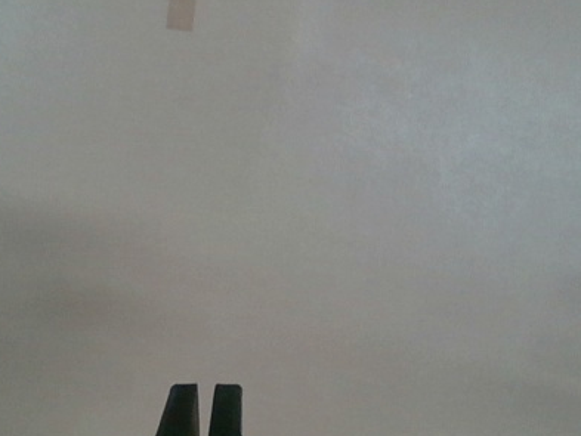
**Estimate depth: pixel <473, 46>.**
about 52.6 centimetres

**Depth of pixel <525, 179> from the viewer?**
about 54.5 centimetres

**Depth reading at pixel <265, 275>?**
about 53.2 centimetres

